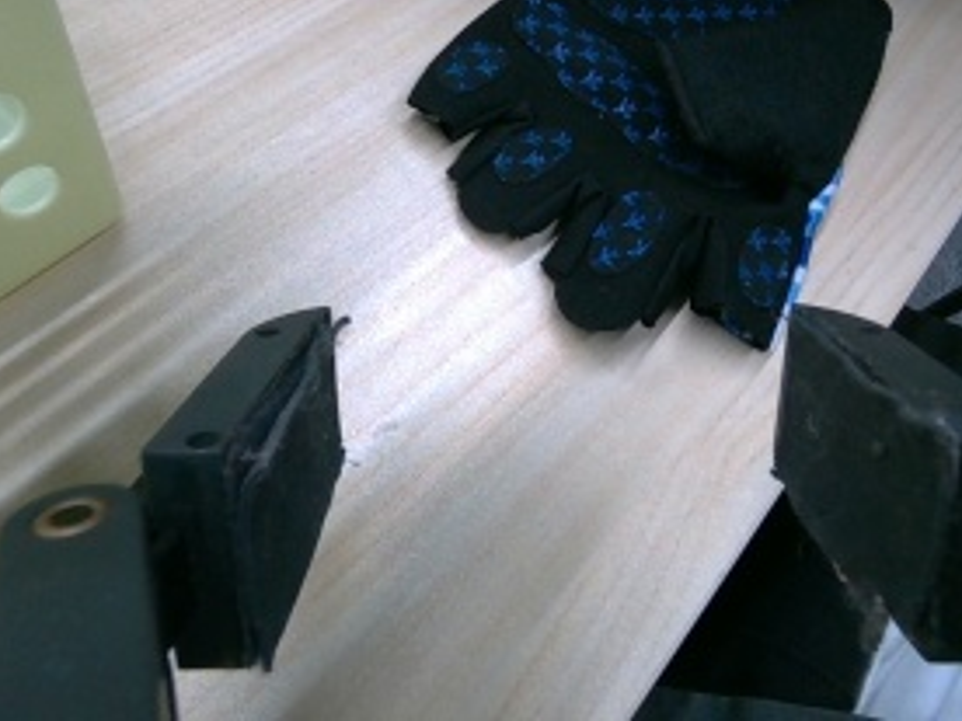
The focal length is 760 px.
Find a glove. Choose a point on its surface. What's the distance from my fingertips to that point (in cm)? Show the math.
Where the fingertips would meet: at (566, 353), depth ≈ 11.4 cm
Glove: at (657, 81), depth ≈ 17.2 cm
Forward = object depth − fingertip depth = 17.2 − 11.4 = 5.8 cm
Right of the fingertips ≈ 2.5 cm
Down from the fingertips ≈ -5.8 cm
Distance = √(forward² + right² + down²) = √(5.8² + 2.5² + (-5.8)²) = 8.6 cm
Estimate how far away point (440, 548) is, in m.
0.121
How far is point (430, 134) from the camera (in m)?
0.161
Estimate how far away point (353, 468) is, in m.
0.124
